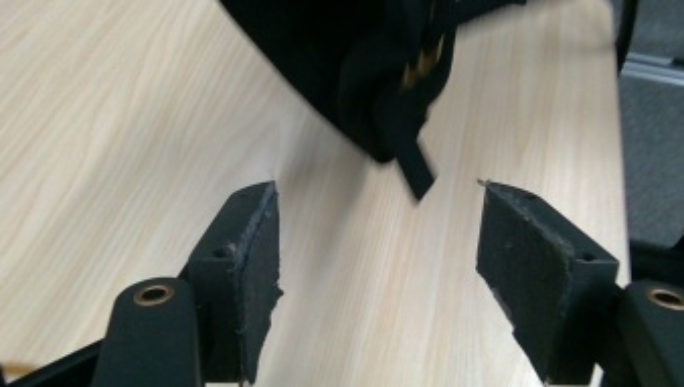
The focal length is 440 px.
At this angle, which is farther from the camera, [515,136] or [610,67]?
[610,67]

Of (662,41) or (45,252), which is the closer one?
(45,252)

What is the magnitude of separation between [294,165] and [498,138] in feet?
0.469

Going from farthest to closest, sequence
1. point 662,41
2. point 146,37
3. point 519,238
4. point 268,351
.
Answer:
1. point 662,41
2. point 146,37
3. point 268,351
4. point 519,238

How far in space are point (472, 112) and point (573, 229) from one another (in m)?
0.253

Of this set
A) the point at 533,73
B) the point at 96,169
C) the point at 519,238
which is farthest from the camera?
the point at 533,73

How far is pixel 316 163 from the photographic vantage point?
0.976 feet

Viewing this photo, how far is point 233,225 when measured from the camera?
8.4 centimetres

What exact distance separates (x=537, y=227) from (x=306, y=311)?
184 millimetres

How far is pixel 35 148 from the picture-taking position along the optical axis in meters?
0.310

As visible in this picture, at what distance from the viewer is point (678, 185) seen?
1070 millimetres

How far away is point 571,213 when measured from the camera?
27.4 centimetres

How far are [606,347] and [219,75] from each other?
32.7 cm

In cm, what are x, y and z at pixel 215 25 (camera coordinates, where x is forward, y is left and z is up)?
(37.6, 10.9, 14.5)

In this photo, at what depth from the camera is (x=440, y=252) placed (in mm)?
263

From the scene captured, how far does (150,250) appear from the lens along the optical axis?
10.52 inches

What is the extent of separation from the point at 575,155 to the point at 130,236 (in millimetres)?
296

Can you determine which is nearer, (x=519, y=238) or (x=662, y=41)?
(x=519, y=238)

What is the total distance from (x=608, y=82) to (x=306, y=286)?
0.274 metres

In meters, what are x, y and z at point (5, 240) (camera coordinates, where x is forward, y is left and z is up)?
(0.273, 0.211, -0.029)

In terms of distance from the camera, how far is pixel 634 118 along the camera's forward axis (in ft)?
3.862

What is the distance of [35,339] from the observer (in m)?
0.241

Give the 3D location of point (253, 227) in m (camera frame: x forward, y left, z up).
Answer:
(0.086, 0.017, -0.007)
